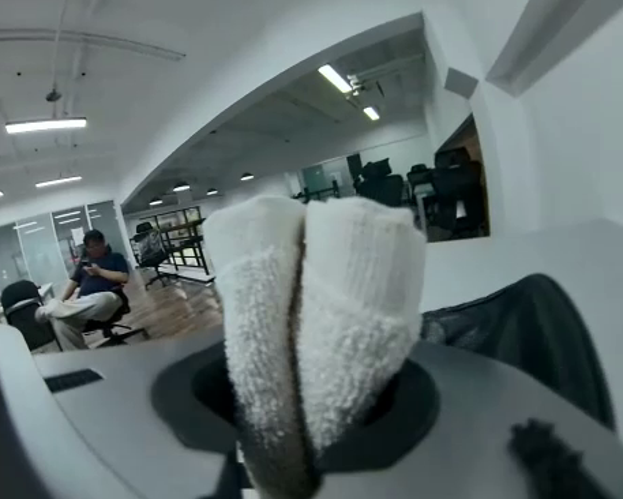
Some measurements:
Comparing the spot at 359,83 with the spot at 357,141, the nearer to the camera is the spot at 359,83.
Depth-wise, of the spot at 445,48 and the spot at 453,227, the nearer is the spot at 445,48.
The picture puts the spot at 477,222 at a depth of 1.7 m.
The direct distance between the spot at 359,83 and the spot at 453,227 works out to 2.9 m.
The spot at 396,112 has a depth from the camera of 4.3 m.
